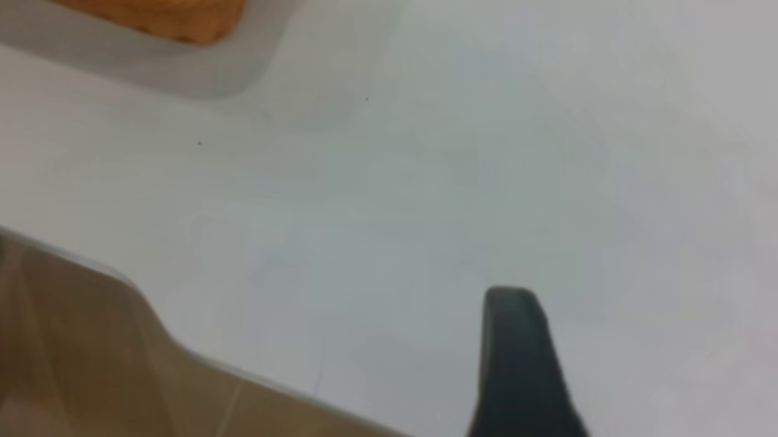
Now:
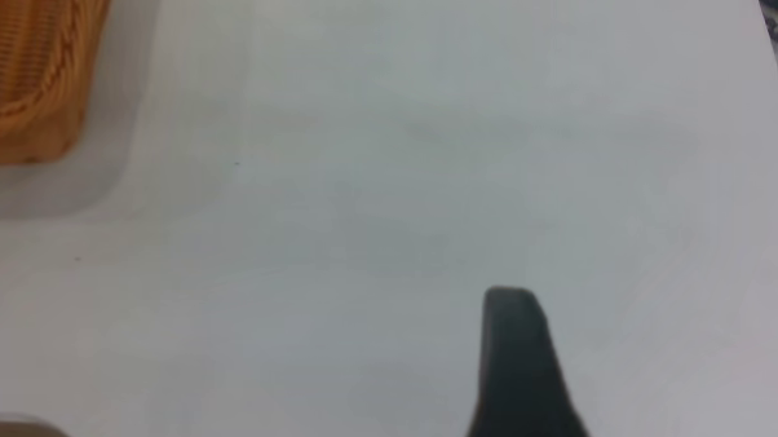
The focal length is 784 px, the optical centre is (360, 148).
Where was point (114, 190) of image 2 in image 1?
[249, 90]
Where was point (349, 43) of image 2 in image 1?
[510, 13]
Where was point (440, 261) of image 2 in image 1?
[538, 253]
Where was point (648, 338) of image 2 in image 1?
[728, 393]
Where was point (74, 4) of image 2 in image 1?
out of view
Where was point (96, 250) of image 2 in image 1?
[218, 140]
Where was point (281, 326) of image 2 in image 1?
[368, 264]
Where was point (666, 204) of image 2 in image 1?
out of view
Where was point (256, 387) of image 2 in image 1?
[330, 313]
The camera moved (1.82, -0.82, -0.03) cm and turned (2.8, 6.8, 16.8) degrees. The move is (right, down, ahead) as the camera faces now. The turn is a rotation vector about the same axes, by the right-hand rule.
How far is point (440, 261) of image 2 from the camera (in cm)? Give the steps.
Match in image 1: (538, 253)
Lens distortion: small
Corrected for the turn = (538, 253) rotated by (-2.8, -6.8, -16.8) degrees = (472, 247)
Disparity in x = 472 - 440 = 32 px
Pixels from centre = 472 - 360 = 112 px
Depth = (focal length · move right - pixels from centre · move ahead) / disparity = (784 · 1.82 - 112 · (-0.03)) / 32 = (1426.88 - (-3.36)) / 32 = 1430.24 / 32 = 44.7 cm
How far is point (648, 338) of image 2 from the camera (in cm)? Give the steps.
Match in image 1: (728, 393)
Lens distortion: small
Corrected for the turn = (728, 393) rotated by (-2.8, -6.8, -16.8) degrees = (682, 321)
Disparity in x = 682 - 648 = 34 px
Pixels from centre = 682 - 360 = 322 px
Depth = (focal length · move right - pixels from centre · move ahead) / disparity = (784 · 1.82 - 322 · (-0.03)) / 34 = (1426.88 - (-9.66)) / 34 = 1436.54 / 34 = 42.3 cm
